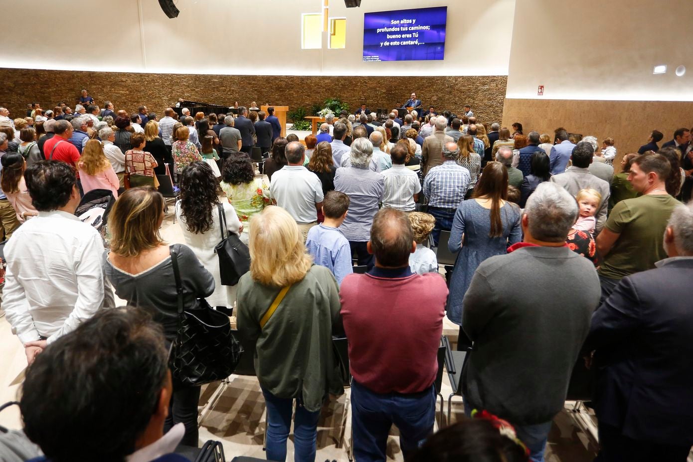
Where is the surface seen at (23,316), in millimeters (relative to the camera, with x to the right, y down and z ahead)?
(-1630, 430, 2113)

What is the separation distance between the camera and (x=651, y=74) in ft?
28.0

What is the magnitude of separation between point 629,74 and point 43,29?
18.6 meters

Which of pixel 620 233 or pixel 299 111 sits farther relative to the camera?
pixel 299 111

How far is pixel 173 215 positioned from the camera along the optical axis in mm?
6918

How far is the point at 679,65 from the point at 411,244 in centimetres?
933

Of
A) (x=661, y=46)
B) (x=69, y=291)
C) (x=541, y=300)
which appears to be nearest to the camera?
(x=541, y=300)

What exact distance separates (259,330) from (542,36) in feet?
40.4

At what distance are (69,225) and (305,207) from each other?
1.96m

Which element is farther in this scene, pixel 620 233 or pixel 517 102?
pixel 517 102

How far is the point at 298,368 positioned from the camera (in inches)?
74.9

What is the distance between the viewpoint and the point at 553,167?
20.5ft

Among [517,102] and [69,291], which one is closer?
[69,291]

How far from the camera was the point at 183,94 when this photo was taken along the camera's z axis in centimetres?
1752

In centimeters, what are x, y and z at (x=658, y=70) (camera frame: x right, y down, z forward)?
(623, -321, 837)

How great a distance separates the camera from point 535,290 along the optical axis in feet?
5.11

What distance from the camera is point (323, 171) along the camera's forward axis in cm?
441

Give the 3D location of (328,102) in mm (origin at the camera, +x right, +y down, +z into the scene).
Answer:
(-717, -5067, 16516)

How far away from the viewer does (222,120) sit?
9406mm

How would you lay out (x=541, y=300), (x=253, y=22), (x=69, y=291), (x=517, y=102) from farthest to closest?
(x=253, y=22)
(x=517, y=102)
(x=69, y=291)
(x=541, y=300)

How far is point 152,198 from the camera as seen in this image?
1.97 metres

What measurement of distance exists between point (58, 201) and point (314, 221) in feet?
6.92

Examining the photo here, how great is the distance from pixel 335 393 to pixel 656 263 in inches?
58.2
